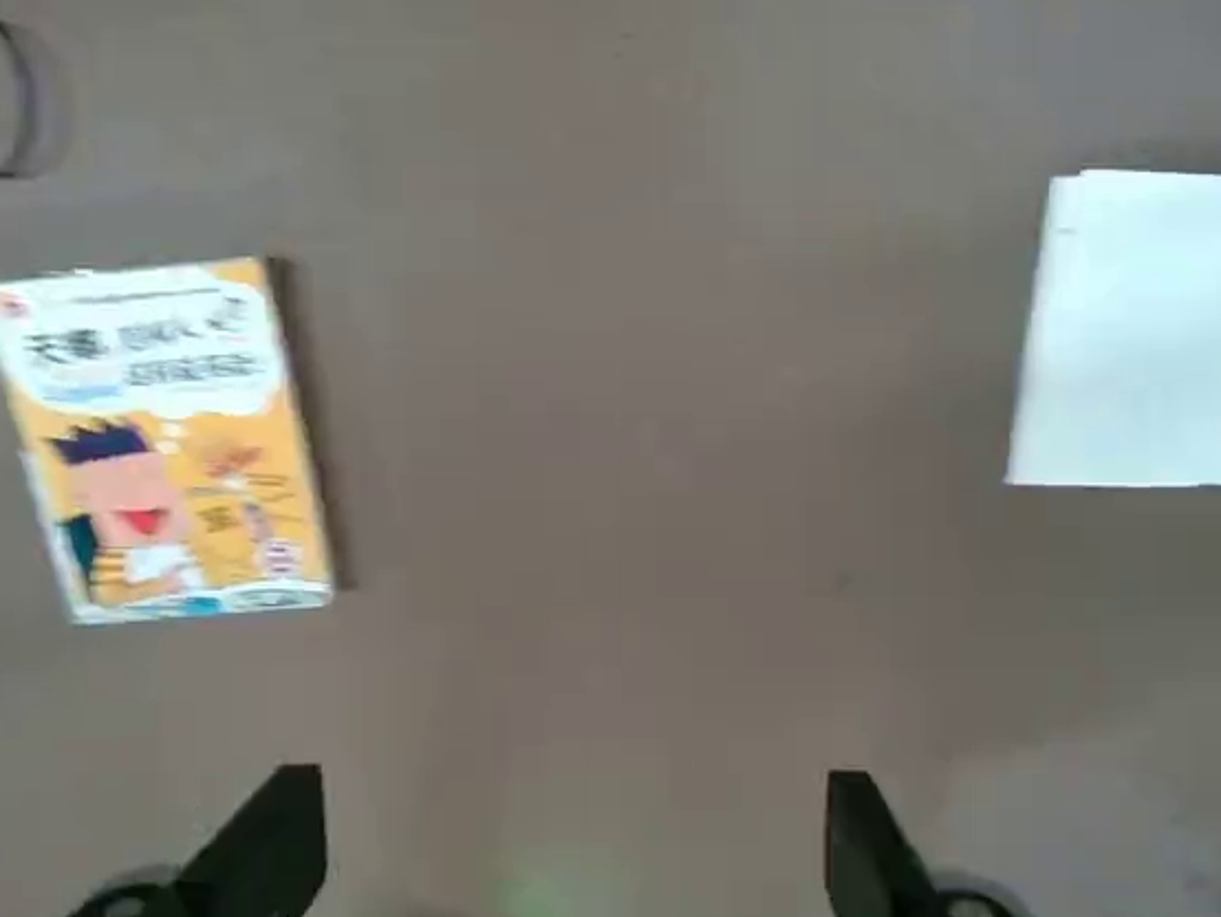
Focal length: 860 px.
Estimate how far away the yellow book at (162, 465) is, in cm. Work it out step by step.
Real size ~ 22.9 cm
Opposite edges: (118, 271), (196, 613)
Size in the image = sqrt((196 - 118)**2 + (613 - 271)**2) = 351 px
Depth = focal length * real size / size in the image = 860 * 22.9 / 351 = 56.1 cm
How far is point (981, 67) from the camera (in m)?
0.534
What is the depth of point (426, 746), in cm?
65.9
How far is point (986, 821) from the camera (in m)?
0.709
